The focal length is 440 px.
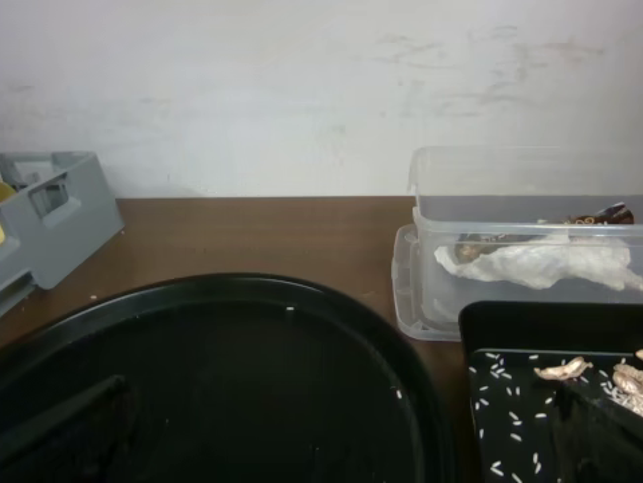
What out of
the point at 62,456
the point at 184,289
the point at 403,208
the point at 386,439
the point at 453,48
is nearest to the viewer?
the point at 62,456

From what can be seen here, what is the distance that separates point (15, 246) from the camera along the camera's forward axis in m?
0.44

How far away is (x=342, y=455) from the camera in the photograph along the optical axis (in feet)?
0.89

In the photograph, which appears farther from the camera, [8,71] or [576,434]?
[8,71]

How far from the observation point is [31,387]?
0.35m

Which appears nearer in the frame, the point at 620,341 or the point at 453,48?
the point at 620,341

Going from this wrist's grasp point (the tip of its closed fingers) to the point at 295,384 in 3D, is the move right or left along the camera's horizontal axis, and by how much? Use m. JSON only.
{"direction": "left", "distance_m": 0.023}

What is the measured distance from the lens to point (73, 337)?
15.40 inches

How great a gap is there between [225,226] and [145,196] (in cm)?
18.8

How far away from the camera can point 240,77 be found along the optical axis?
0.58m

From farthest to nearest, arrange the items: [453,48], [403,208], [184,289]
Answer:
[403,208] > [453,48] > [184,289]

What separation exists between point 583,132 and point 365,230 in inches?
12.23

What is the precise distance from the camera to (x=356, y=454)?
270 millimetres

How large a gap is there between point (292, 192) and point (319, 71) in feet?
0.57

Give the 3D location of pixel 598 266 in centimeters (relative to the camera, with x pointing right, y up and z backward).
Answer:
(20.4, -1.8, -30.8)

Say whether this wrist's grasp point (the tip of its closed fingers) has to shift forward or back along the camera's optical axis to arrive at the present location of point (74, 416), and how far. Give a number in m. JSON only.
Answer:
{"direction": "back", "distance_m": 0.018}

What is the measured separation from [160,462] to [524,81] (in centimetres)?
54.7

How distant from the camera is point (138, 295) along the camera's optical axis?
16.46 inches

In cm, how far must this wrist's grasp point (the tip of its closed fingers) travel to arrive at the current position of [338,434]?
21.0

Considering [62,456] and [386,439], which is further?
[386,439]

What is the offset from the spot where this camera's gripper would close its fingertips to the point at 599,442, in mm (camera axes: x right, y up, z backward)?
(46, -1, 20)

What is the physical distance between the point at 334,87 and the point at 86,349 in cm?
40.9

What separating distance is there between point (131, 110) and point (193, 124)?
0.294 ft

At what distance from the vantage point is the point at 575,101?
52.6 centimetres

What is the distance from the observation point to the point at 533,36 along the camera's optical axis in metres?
0.50

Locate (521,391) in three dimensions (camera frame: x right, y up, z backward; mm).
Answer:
(141, -105, -298)

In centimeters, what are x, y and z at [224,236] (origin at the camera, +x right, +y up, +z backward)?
(-12.1, 0.6, -55.3)
